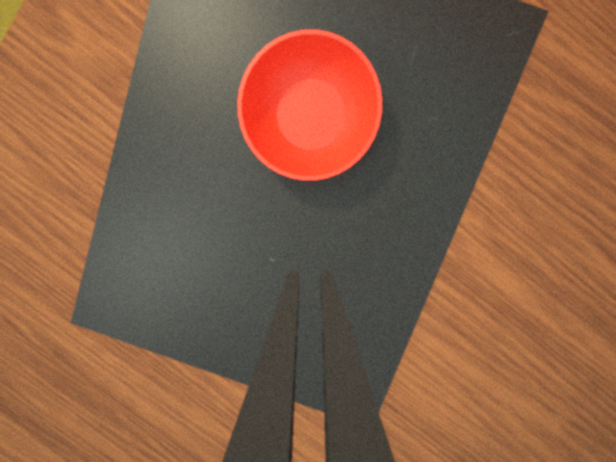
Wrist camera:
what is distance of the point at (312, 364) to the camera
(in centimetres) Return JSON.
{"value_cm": 35.3}
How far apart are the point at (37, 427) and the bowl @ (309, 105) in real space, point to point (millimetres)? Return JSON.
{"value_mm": 442}
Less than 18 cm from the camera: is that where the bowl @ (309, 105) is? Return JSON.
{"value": false}
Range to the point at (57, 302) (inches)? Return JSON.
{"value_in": 14.2}
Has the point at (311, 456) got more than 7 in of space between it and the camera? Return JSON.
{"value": true}
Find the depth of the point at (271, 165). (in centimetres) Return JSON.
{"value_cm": 28.7}
